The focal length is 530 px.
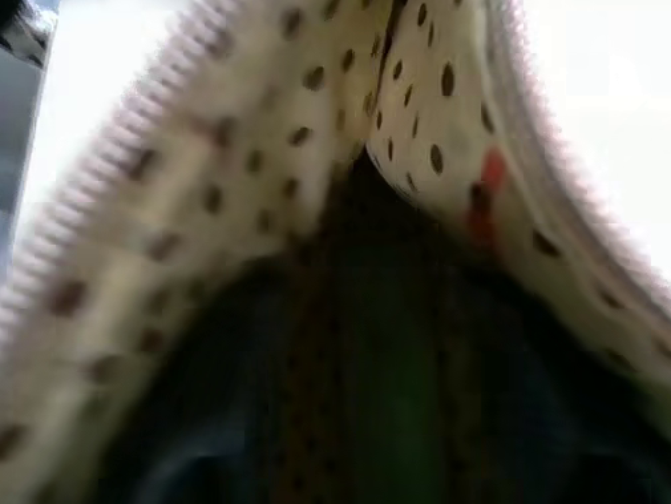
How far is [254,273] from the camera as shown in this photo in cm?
7.8

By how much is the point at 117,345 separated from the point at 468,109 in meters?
0.046

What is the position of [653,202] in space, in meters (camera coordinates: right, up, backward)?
(0.101, 0.016, -0.164)

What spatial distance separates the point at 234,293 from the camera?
0.240ft

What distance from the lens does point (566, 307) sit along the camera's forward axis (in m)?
0.062

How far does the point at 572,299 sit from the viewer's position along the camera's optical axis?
0.196ft

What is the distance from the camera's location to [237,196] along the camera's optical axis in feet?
0.205

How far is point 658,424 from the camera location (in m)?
0.058

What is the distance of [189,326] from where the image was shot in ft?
0.219

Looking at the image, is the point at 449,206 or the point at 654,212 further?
the point at 654,212

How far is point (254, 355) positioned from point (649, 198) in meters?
0.151

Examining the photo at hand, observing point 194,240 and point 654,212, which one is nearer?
point 194,240

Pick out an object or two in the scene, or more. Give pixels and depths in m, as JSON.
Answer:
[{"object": "small red-orange fleck", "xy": [488, 200], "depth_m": 0.062}]

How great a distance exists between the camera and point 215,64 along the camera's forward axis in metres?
0.051

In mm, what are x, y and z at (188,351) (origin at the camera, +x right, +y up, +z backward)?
(-18, -12, -65)

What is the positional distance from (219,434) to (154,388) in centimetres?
1.1

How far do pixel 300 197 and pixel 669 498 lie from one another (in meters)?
0.058

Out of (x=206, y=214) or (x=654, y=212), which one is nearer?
(x=206, y=214)
